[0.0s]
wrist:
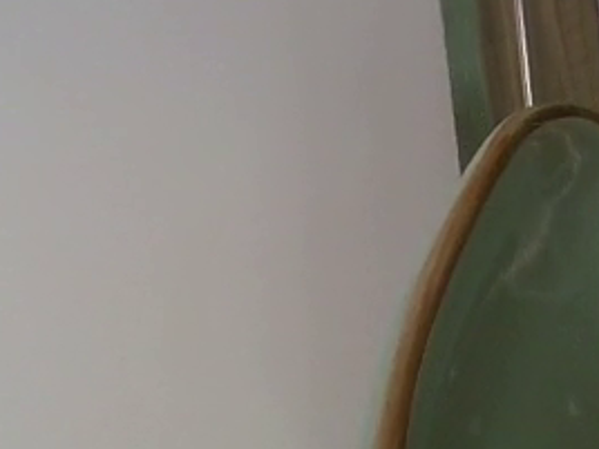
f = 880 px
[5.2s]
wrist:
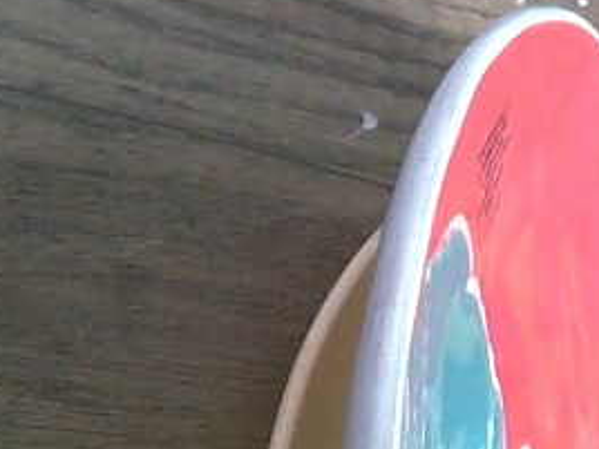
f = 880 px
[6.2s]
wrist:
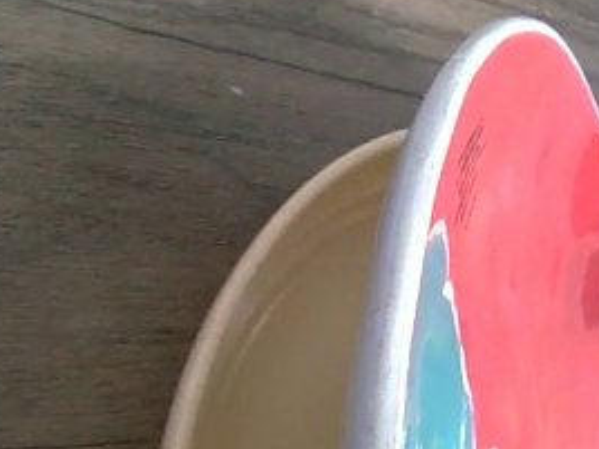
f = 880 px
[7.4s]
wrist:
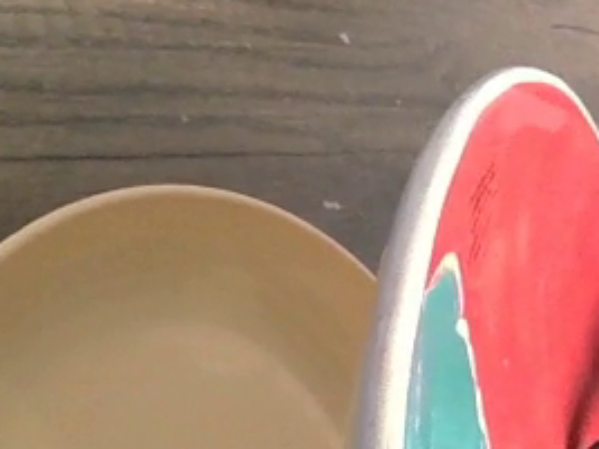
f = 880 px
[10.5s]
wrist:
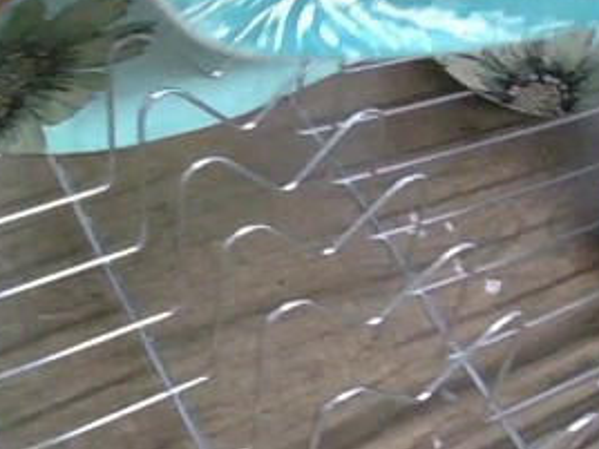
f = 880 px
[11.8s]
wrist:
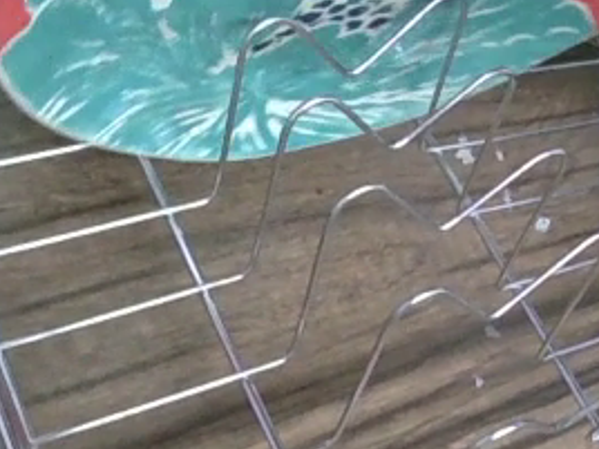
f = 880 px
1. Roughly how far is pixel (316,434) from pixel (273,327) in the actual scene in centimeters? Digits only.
4.1
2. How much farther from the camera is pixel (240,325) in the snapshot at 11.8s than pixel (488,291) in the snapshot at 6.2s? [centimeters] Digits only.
13.3
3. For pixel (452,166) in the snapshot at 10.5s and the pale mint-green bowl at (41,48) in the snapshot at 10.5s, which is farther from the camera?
pixel (452,166) in the snapshot at 10.5s
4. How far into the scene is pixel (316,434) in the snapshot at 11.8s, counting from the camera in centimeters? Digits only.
28.5
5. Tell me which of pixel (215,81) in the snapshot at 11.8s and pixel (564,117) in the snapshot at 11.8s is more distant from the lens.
pixel (564,117) in the snapshot at 11.8s
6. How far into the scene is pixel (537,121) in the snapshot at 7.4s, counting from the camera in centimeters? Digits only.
16.8
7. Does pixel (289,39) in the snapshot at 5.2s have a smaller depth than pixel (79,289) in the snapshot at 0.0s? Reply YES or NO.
YES.
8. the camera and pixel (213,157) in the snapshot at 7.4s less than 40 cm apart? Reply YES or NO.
YES.
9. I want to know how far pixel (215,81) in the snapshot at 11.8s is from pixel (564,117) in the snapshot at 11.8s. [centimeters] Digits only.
20.3
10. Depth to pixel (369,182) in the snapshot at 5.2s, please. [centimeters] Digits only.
22.3
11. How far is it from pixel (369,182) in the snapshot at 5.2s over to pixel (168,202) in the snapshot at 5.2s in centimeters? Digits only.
5.5
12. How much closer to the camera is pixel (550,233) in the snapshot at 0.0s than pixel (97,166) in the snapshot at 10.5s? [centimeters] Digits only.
24.2
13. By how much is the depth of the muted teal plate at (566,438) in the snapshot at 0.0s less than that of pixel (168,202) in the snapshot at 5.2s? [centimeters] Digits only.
4.1
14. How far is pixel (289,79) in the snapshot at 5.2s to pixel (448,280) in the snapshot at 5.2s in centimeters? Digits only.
9.0
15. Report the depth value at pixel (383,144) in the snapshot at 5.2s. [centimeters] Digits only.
22.8
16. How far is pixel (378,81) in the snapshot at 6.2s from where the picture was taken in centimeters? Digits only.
23.8
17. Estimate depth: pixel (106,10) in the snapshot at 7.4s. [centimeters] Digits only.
27.7
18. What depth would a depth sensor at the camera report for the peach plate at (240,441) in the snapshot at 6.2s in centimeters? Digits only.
17.7
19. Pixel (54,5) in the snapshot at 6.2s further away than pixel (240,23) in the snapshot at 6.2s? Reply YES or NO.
NO.
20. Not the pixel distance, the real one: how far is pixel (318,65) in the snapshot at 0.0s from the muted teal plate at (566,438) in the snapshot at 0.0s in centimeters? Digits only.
30.7
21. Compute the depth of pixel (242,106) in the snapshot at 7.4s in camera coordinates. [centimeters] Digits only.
30.6
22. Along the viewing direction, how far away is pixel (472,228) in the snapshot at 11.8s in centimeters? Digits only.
35.5
